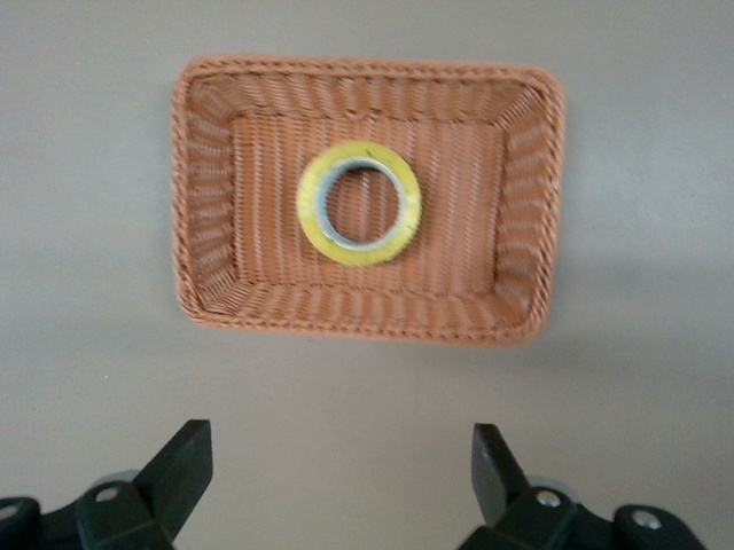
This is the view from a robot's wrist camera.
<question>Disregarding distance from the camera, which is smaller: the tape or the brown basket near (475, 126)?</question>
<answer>tape</answer>
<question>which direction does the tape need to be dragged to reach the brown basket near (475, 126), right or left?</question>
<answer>right</answer>
